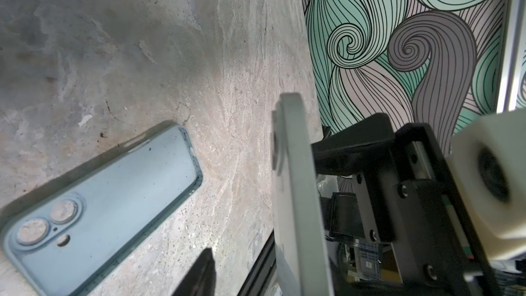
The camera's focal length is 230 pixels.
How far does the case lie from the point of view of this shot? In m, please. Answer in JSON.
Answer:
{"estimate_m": 0.189}
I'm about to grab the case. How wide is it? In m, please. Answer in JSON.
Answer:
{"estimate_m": 0.076}
